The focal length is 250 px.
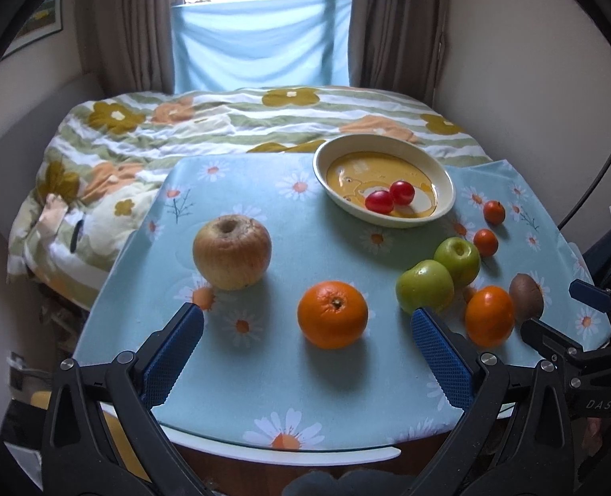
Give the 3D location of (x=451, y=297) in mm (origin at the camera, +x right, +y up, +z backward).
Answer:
(128, -45, -186)

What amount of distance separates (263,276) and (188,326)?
14.9 cm

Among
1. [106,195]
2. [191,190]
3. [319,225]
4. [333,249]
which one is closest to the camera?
[333,249]

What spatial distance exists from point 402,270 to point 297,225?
0.13m

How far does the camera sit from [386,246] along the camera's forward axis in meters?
0.27

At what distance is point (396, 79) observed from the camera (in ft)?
3.81

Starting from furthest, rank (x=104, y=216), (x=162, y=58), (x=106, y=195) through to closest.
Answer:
(x=162, y=58) > (x=106, y=195) > (x=104, y=216)

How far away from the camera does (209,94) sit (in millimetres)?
964

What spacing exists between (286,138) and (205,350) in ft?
2.38

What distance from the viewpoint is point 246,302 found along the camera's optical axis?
0.23 m

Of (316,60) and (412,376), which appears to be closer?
(412,376)

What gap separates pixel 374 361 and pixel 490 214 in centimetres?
27.2

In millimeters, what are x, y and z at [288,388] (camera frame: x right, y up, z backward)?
(-14, -115, -178)

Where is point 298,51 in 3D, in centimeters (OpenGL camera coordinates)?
(-4.8, 119.0, -113.9)

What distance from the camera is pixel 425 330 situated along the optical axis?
0.316ft

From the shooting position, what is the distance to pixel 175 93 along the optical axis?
1220 mm

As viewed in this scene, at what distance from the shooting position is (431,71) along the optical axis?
1.04m

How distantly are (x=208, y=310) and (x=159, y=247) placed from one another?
11.1 cm

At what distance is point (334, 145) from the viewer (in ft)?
1.13

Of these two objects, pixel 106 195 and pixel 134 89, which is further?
pixel 134 89

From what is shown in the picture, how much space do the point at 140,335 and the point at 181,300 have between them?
59mm

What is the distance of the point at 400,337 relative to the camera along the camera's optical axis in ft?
0.67
